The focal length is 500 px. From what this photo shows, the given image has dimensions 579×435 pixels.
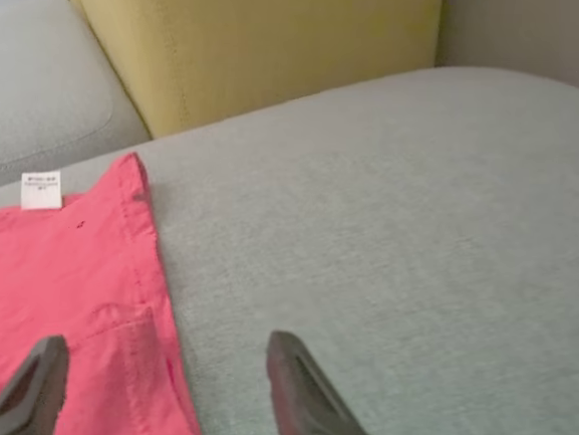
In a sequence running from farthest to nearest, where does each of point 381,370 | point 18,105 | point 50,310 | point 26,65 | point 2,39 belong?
point 2,39
point 26,65
point 18,105
point 50,310
point 381,370

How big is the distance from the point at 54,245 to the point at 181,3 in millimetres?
299

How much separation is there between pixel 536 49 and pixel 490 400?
0.431 metres

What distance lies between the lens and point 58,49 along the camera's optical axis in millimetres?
792

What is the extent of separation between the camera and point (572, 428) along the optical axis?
0.564 feet

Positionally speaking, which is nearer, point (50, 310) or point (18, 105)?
point (50, 310)

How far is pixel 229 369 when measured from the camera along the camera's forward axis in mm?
188

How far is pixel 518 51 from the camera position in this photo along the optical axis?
0.545 metres

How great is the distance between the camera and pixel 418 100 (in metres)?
0.408

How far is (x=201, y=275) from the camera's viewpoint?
23.5 cm

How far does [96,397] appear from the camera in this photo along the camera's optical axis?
0.155m

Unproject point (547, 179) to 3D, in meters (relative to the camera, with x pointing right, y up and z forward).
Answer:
(0.126, 0.016, 0.293)

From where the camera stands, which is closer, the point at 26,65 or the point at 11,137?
the point at 11,137

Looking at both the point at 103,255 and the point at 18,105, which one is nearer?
the point at 103,255

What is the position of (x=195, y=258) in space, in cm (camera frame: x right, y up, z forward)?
(-4.6, -2.0, 24.6)

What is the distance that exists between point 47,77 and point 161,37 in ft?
0.871

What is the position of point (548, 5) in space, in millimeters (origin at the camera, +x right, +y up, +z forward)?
(209, 172, 509)

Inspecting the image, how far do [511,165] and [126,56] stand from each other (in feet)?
1.528

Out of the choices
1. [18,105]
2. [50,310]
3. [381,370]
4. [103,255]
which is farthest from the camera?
[18,105]

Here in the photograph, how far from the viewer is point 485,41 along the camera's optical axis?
57.3cm

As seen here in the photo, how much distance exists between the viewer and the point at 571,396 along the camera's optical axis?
0.595ft

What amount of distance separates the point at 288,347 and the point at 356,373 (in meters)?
0.094

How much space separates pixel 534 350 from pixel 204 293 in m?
0.128
